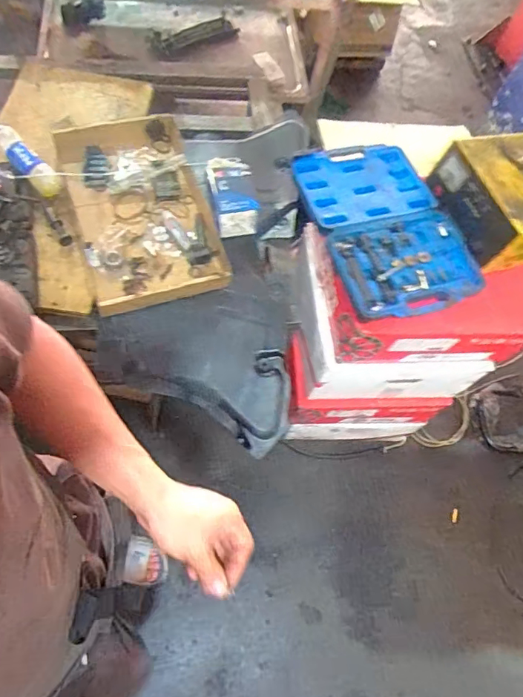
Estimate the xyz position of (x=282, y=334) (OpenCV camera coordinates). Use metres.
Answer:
(0.050, -0.035, 1.180)

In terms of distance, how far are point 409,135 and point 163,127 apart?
69.0 centimetres

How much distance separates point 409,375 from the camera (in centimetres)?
124.6

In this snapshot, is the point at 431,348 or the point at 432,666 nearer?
the point at 431,348

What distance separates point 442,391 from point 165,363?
75.0cm

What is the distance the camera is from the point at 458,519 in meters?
1.662

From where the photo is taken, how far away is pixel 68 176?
1228 millimetres

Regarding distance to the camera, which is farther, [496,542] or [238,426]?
[496,542]

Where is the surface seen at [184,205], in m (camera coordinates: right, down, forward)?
(-0.202, -0.375, 1.264)

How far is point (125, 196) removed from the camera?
1253 millimetres

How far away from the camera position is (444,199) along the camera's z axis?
3.680 feet

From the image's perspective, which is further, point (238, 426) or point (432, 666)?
point (432, 666)

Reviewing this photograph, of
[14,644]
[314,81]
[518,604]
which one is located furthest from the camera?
[314,81]

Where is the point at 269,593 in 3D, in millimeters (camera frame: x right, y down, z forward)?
(24, 743, 1485)

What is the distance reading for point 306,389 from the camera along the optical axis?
4.270 ft

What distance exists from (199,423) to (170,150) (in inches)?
33.18

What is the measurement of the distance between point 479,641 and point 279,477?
2.496 feet

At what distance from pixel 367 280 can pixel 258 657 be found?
1143mm

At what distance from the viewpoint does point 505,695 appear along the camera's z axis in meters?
1.471

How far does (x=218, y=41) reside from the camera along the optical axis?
6.428ft

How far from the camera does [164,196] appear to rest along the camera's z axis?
127.1cm

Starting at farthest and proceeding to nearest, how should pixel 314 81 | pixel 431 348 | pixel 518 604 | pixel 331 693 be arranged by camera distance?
pixel 314 81, pixel 518 604, pixel 331 693, pixel 431 348

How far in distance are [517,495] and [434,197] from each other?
111.3 centimetres
